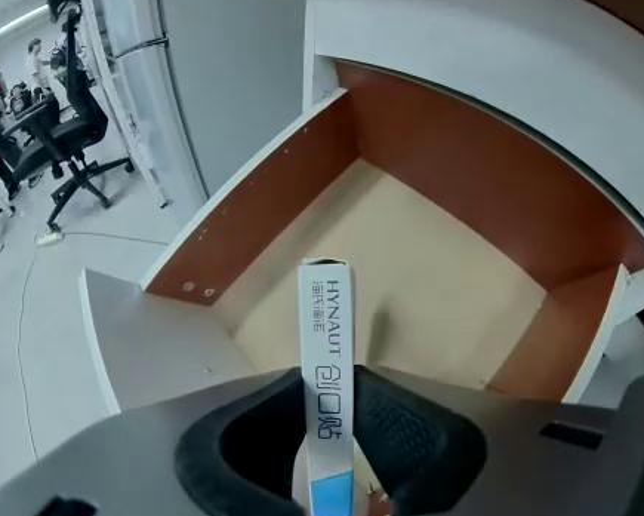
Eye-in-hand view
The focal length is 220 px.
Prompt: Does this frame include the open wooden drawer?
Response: Yes

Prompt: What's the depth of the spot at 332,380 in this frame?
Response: Maybe 8.9 cm.

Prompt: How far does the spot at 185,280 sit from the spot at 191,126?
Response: Just about 41.7 cm.

